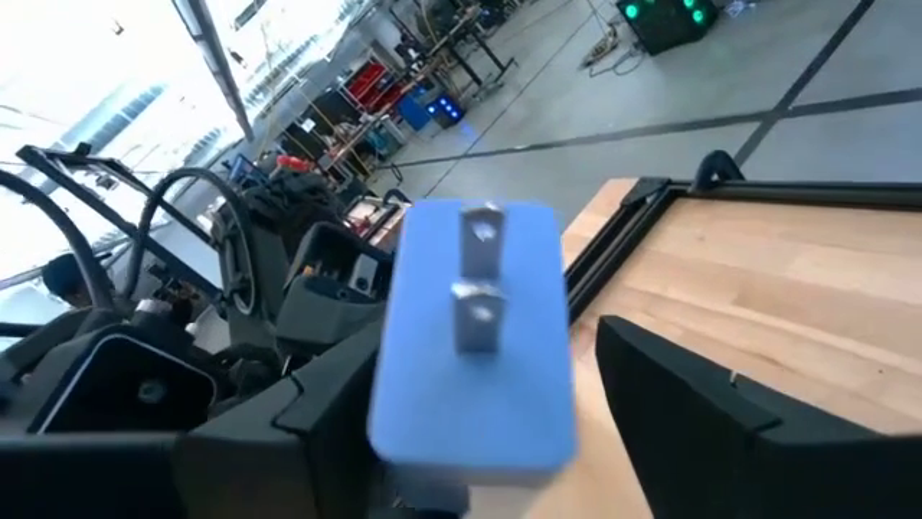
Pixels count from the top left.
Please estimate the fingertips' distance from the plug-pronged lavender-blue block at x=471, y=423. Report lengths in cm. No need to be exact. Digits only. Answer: 4
